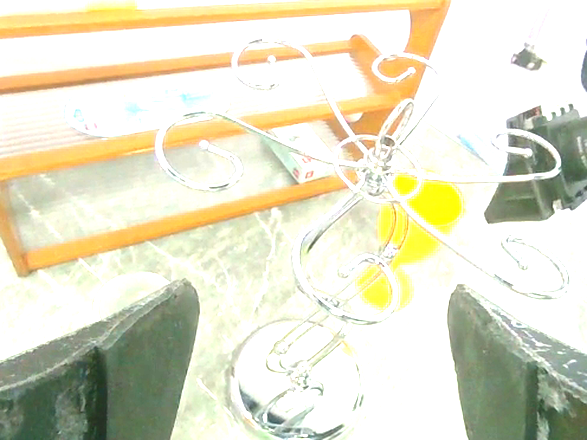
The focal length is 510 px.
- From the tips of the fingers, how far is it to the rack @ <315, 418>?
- About 395 millimeters
